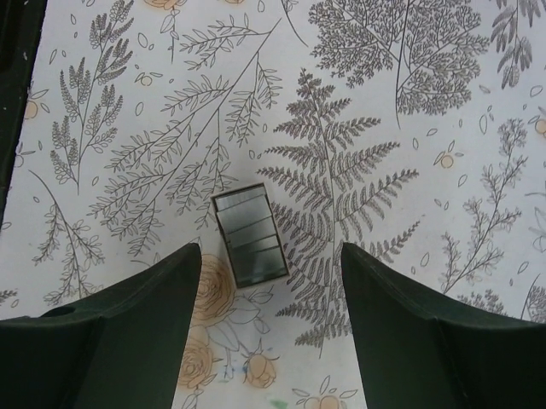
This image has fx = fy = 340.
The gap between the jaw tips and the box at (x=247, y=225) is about 3 cm.
